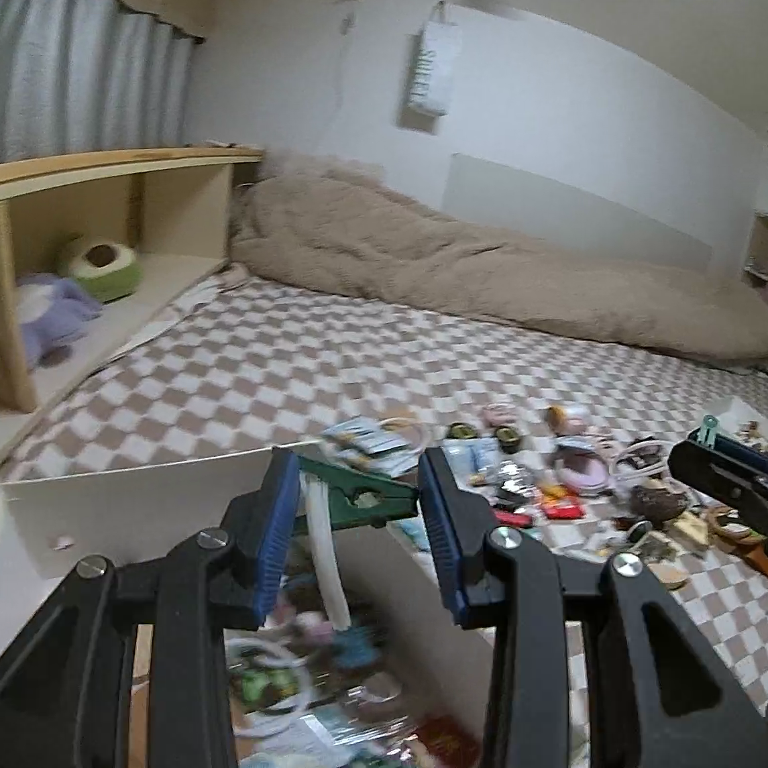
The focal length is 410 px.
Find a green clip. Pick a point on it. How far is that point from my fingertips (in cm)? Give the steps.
Where the fingertips would meet: at (354, 463), depth ≈ 13.1 cm
Green clip: at (360, 500), depth ≈ 12.7 cm
Forward = object depth − fingertip depth = 12.7 − 13.1 = -0.4 cm
Right of the fingertips ≈ 0.2 cm
Down from the fingertips ≈ 1.1 cm
Straight-line distance = √(forward² + right² + down²) = √((-0.4)² + 0.2² + 1.1²) = 1.2 cm
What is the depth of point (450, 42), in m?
0.901
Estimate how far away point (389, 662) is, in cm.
23.9
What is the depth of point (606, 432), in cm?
63.2
